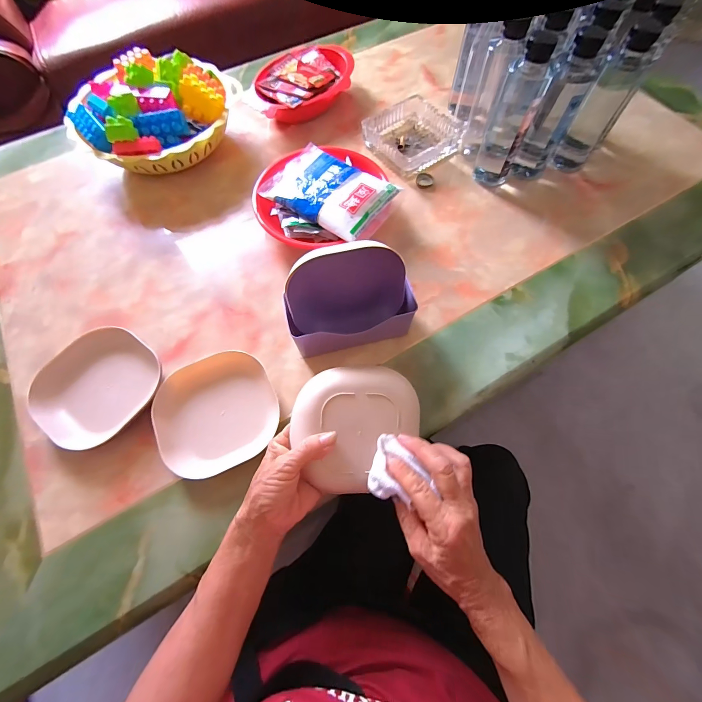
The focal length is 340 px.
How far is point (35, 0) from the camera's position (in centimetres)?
100.5

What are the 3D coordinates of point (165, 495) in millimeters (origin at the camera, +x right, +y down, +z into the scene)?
(-196, 153, 360)

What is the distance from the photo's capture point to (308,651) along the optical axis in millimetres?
339

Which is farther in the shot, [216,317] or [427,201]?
[427,201]

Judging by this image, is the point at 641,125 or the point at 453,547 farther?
the point at 641,125

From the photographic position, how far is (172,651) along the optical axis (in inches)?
10.73

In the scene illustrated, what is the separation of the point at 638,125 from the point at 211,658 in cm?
97.7

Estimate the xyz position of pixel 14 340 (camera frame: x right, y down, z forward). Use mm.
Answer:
(-435, -13, 439)

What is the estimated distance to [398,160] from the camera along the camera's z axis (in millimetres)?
534

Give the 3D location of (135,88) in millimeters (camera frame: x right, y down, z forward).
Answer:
(-319, -387, 502)

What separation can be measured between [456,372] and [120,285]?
46.3cm

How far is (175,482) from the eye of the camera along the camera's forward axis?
36.4cm

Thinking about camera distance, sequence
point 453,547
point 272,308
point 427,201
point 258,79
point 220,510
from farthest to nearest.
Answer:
point 258,79, point 427,201, point 272,308, point 220,510, point 453,547

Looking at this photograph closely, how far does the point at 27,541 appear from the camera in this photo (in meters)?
0.35

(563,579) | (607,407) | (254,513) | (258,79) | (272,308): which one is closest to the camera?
(254,513)

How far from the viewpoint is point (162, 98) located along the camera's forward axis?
501 millimetres

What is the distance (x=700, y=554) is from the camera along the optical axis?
0.73m

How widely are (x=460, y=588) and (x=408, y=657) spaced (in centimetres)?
11.0

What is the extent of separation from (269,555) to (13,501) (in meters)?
0.29

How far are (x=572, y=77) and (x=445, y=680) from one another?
26.94 inches

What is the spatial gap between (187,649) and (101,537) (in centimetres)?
15.3

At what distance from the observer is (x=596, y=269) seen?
468 millimetres

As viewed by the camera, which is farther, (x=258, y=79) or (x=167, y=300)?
(x=258, y=79)
